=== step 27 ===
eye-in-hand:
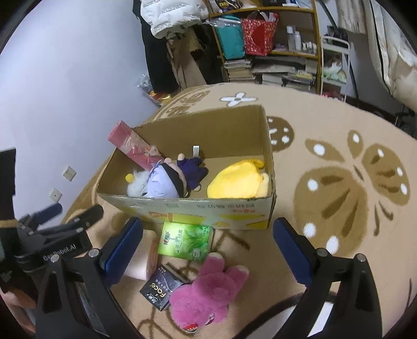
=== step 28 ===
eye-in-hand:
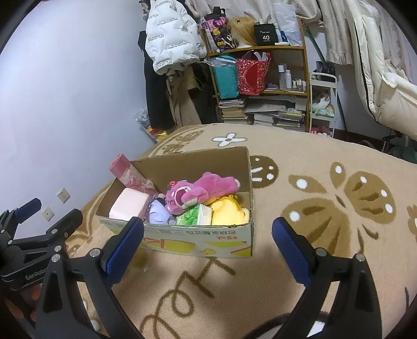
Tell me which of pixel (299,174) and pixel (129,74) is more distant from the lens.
Pixel (129,74).
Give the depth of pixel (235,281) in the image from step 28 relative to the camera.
~7.8 inches.
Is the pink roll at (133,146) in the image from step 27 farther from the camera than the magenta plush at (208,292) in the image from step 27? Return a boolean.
True
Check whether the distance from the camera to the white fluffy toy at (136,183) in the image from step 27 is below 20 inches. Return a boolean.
True
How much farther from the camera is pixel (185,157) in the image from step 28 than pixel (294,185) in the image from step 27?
1.9 inches.
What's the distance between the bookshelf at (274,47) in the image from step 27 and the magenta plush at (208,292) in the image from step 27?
~47.7 inches.
